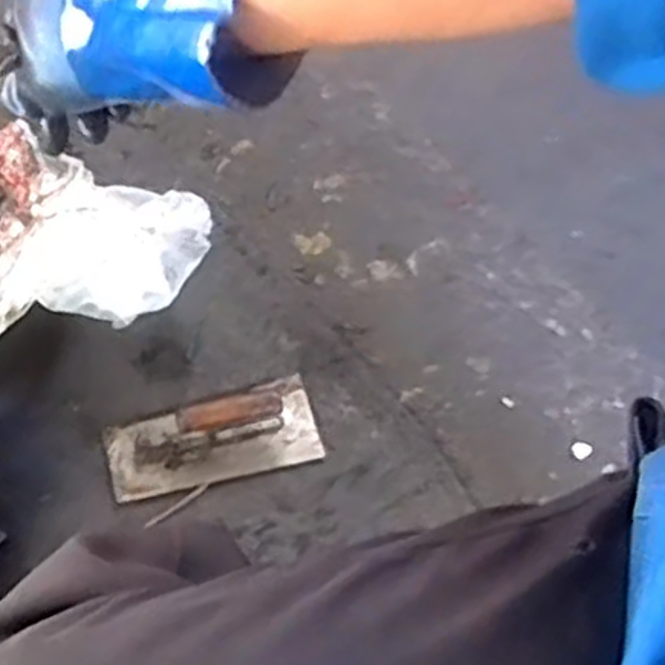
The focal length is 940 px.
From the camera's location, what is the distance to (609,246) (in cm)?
98.9

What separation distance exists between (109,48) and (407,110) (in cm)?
57.6

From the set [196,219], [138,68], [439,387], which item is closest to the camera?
[138,68]

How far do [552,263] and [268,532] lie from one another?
393 mm

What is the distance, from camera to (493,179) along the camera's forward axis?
1013mm

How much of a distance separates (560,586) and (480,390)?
0.530 m

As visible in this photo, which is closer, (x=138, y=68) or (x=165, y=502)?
(x=138, y=68)

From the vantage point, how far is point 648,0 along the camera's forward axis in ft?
1.221

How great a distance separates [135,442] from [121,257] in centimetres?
19.4

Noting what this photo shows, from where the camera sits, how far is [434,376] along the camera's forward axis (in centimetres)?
92.0

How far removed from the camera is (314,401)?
0.897 meters

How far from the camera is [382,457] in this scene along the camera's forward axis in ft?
2.880

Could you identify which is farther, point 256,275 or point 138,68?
point 256,275

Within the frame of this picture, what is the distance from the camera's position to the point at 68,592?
0.370 metres

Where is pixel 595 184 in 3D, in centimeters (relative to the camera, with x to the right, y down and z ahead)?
(25.6, -14.3, 99.9)

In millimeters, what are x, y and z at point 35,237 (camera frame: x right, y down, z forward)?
(-217, -69, 679)

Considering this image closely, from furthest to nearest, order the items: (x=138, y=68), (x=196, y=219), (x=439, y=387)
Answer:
(x=439, y=387) → (x=196, y=219) → (x=138, y=68)

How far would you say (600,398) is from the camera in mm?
927

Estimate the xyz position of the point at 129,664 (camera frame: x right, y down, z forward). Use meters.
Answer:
(-0.071, 0.117, 0.315)

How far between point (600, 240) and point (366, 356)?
0.870 ft

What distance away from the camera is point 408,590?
0.366m

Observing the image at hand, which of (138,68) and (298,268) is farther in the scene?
(298,268)

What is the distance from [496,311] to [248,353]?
24.7 centimetres
